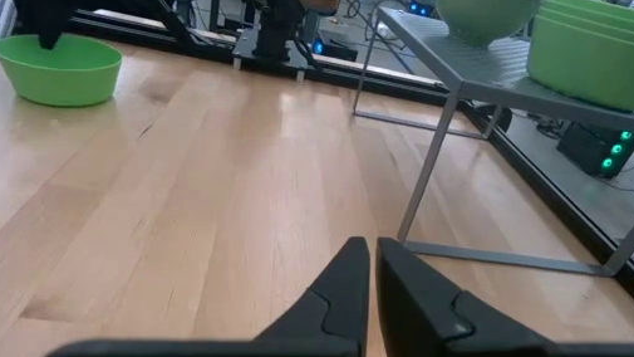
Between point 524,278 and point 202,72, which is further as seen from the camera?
point 202,72

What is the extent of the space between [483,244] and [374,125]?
273 mm

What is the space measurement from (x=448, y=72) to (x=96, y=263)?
0.978 ft

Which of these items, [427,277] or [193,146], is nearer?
[427,277]

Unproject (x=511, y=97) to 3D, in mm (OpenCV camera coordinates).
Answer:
(148, -61, 306)

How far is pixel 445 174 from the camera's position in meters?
0.549

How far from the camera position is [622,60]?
0.971ft

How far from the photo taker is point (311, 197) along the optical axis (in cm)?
41.9

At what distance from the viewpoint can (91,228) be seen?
1.034ft

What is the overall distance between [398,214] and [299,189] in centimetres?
10.9

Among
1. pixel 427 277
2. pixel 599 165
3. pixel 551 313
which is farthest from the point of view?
pixel 599 165

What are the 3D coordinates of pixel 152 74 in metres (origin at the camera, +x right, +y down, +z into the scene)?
(-0.246, -0.155, 0.620)

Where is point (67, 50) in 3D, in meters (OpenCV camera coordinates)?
(-0.317, -0.161, 0.527)

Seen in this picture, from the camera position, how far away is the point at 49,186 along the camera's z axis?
349mm

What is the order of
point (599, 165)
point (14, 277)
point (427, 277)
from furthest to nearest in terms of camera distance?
point (599, 165), point (14, 277), point (427, 277)

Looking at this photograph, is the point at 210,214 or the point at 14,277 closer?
the point at 14,277

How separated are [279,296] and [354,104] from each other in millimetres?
436

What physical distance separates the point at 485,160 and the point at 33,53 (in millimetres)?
627

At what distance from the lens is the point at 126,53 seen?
67.2 centimetres

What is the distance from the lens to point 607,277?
16.58 inches

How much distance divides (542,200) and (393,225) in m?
0.274

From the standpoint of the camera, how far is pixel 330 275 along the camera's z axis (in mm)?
80

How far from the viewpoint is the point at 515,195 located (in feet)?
1.781
